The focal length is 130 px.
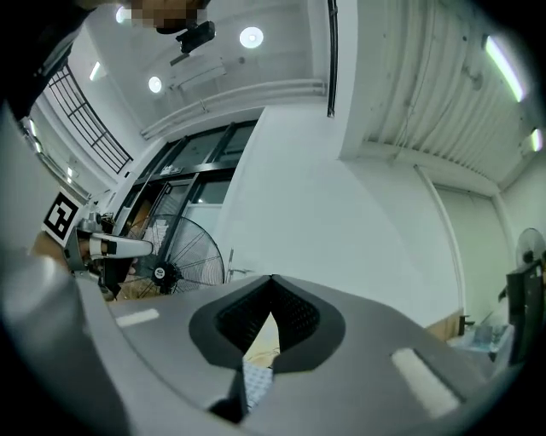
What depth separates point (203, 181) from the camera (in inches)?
77.18

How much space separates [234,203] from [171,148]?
4.224 m

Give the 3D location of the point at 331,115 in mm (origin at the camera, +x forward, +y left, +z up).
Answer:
(1799, -1012, 1728)

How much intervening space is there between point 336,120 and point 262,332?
2027mm

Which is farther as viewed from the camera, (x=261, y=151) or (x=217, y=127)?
(x=217, y=127)

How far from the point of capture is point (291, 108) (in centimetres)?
222.6

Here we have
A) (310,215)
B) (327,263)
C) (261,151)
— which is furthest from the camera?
(261,151)

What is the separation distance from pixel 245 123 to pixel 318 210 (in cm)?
307.8

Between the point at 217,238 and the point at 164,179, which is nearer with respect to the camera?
the point at 217,238

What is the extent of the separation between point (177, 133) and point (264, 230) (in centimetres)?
437.3

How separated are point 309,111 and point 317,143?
1.229 meters

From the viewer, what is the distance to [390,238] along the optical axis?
79.7 cm

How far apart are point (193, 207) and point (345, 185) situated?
6.253ft

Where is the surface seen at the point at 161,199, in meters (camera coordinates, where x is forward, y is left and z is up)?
(1.848, 1.962, 0.263)

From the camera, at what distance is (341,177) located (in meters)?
1.145

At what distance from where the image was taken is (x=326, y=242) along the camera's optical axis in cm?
87.6

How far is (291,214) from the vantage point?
3.371 feet

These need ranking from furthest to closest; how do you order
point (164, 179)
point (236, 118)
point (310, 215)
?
point (236, 118), point (164, 179), point (310, 215)

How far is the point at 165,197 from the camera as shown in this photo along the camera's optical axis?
1893 millimetres

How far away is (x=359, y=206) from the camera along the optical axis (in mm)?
970

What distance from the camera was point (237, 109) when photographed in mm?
2622

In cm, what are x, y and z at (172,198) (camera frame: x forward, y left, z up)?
(184.2, 168.7, 26.5)

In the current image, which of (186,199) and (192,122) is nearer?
(186,199)
